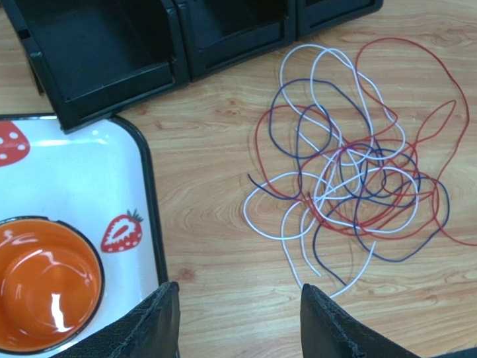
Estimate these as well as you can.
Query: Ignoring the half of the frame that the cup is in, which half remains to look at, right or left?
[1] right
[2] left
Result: 1
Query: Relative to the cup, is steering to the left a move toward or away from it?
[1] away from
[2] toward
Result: 2
